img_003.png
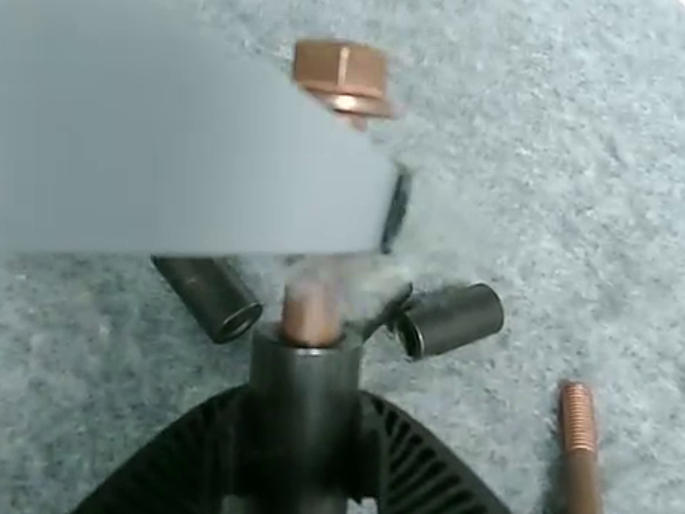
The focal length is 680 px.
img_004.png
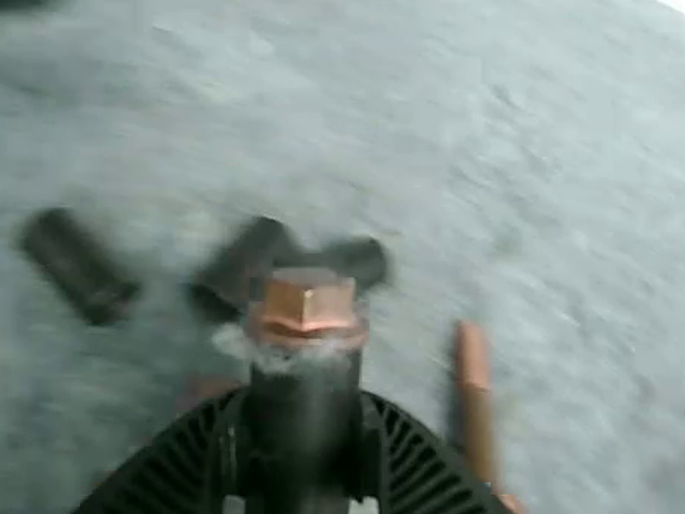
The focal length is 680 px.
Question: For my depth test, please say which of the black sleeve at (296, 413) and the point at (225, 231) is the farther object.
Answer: the point at (225, 231)

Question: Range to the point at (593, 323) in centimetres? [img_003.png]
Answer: 24.3 cm

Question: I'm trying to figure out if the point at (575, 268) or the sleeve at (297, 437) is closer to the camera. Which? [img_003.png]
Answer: the sleeve at (297, 437)

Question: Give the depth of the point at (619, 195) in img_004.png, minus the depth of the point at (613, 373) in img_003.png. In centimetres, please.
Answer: 5.7 cm

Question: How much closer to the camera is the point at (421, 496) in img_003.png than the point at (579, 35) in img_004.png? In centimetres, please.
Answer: 26.0 cm

